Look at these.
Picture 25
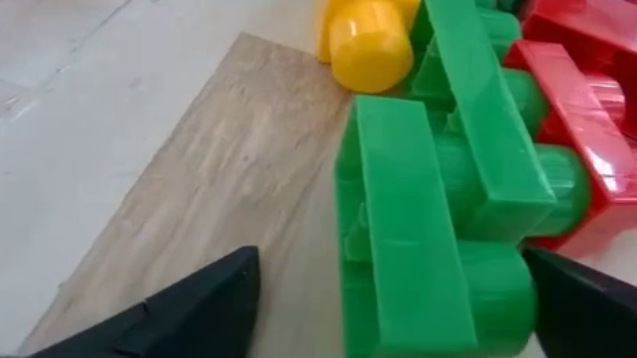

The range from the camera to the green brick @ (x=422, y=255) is 3.3 in.
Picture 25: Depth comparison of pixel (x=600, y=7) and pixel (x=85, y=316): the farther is pixel (x=600, y=7).
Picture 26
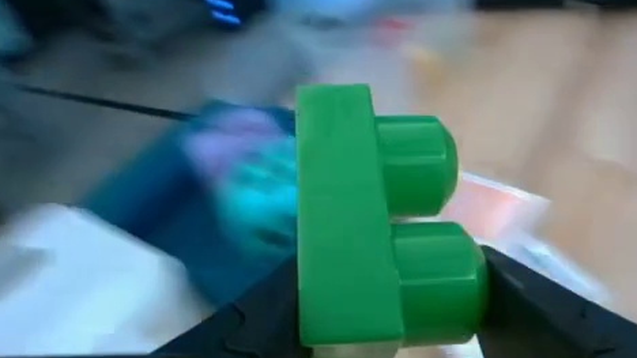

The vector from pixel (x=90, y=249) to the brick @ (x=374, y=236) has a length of 13.5 in.
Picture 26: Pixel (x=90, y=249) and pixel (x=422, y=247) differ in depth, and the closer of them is pixel (x=422, y=247).
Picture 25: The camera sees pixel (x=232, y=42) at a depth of 6.3 in.
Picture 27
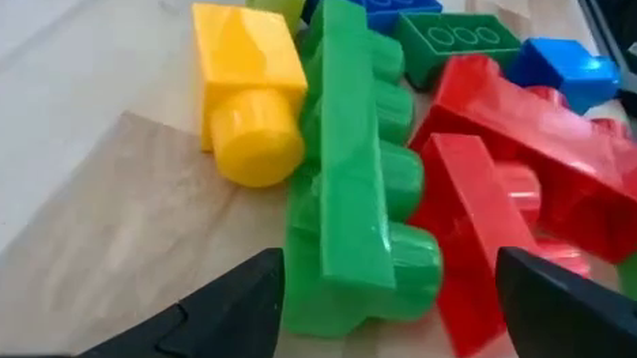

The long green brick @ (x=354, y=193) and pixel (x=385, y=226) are 0.4 in apart.
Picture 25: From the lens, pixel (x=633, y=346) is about 2.5 in away.
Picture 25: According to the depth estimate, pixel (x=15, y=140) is 5.0 in from the camera.
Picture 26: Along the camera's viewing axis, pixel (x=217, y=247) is 16.6 in out.
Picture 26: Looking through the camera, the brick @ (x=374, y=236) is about 3.3 in away.
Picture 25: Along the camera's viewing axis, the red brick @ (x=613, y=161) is 4.3 in out.
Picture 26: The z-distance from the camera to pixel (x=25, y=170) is 114.6 in.
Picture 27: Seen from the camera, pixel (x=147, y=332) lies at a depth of 2.6 in.
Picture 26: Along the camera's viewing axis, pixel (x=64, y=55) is 169.2 in out.
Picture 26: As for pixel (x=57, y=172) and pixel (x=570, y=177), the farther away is pixel (x=57, y=172).
